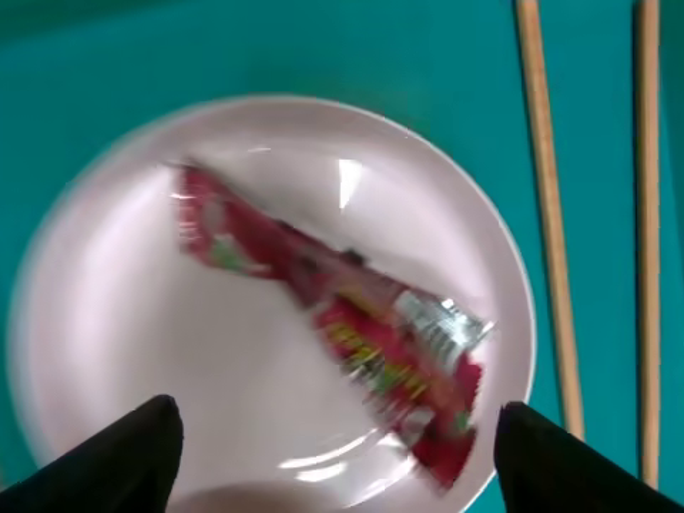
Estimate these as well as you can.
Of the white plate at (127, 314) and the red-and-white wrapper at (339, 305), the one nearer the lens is the red-and-white wrapper.
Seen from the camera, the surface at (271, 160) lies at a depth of 16.7 centimetres.
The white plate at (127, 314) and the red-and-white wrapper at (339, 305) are 8.6 centimetres apart.
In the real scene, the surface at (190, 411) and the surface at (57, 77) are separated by 13.7 centimetres, point to point.
